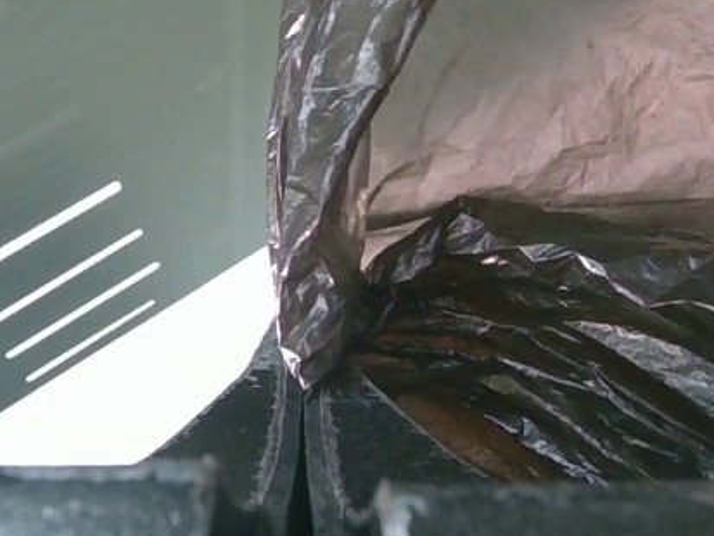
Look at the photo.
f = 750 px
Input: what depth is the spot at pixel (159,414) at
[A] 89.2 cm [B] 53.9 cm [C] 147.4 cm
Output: A
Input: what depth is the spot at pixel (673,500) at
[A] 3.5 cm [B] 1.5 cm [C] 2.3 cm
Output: A
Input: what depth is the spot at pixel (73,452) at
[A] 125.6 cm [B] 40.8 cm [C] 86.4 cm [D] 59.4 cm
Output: C
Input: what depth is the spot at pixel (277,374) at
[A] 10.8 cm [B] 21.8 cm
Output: A
